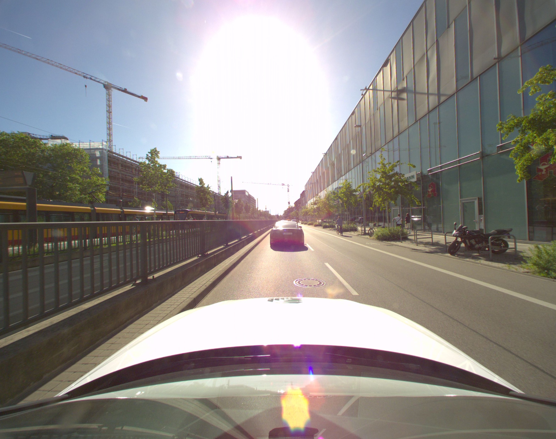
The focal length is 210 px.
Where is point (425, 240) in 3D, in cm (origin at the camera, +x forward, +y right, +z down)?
(1243, 857, 133)

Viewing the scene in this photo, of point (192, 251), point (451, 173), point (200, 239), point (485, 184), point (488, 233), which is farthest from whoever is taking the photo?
point (451, 173)

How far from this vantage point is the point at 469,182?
489 inches

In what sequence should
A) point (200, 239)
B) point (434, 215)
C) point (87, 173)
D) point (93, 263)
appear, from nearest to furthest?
1. point (93, 263)
2. point (200, 239)
3. point (434, 215)
4. point (87, 173)

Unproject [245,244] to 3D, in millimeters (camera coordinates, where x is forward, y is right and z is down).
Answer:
(11111, -1945, 1379)

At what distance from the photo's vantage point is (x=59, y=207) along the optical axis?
16222 mm

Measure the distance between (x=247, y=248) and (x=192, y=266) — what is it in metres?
5.01

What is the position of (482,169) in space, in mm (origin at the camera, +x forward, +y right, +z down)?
(11606, 11211, -2702)

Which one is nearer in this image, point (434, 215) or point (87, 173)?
point (434, 215)

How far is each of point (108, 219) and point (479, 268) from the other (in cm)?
897

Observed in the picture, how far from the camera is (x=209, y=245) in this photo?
648 centimetres

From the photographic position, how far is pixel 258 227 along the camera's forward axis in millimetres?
18347

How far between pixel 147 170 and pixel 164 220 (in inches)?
530

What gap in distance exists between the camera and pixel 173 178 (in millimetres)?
15355

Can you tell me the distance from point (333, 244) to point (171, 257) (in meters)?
9.69

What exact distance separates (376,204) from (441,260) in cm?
936

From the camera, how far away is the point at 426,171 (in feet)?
52.9

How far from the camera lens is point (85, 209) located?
1824 cm

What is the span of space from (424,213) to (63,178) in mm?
55201

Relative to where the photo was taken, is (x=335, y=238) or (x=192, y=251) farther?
(x=335, y=238)

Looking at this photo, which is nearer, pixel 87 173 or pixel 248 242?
pixel 248 242

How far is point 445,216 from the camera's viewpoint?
14.4 m

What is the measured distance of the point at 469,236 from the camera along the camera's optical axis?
27.0 ft
